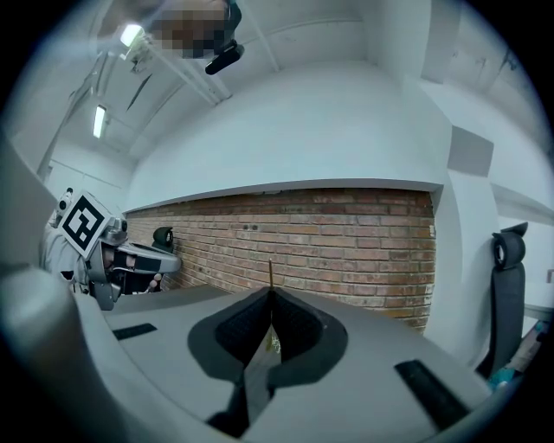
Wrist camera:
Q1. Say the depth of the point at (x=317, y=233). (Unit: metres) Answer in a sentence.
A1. The point at (x=317, y=233) lies at roughly 0.668 m from the camera.

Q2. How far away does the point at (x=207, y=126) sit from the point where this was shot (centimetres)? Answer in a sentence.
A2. Measured from the camera, the point at (x=207, y=126) is 115.3 cm away.

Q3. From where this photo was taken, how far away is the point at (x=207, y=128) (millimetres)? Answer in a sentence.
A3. Along the camera's viewing axis, the point at (x=207, y=128) is 1140 mm out.

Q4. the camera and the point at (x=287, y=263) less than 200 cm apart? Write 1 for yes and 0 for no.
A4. 1

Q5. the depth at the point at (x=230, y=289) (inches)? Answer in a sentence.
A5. In camera coordinates, the point at (x=230, y=289) has a depth of 30.7 in.

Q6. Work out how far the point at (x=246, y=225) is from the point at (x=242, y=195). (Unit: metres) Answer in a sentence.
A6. Measured point to point, the point at (x=246, y=225) and the point at (x=242, y=195) are 0.220 m apart.

